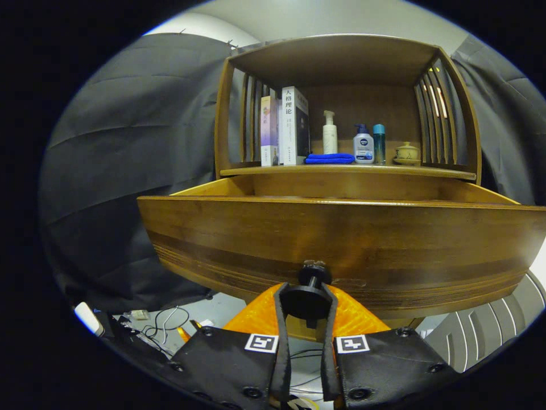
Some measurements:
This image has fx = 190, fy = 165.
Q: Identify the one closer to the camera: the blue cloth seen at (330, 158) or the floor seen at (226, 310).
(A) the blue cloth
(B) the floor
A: (A)
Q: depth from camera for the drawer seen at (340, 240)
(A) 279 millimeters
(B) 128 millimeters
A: (B)
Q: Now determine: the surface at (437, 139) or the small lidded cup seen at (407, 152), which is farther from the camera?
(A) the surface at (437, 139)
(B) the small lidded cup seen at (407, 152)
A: (B)
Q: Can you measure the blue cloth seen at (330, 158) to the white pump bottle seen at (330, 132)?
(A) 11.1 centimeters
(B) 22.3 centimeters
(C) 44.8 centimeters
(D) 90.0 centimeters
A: (A)
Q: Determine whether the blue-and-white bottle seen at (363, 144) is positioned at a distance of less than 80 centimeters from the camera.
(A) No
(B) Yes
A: (B)
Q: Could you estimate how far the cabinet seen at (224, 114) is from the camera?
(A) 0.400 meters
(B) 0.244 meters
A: (A)
